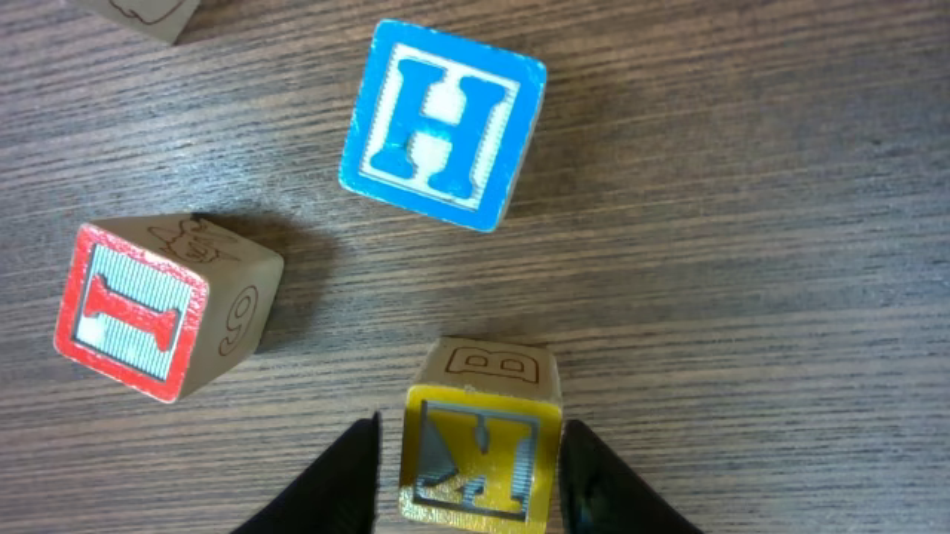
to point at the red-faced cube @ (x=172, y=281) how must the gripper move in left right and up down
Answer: 60 mm to the left, 28 mm up
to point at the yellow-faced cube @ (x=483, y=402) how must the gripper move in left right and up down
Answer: 3 mm to the right, 9 mm up
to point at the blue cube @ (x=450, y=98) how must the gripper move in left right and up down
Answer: 3 mm to the left, 63 mm up
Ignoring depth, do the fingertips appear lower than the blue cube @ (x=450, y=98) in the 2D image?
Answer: yes
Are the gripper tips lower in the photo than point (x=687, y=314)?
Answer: yes
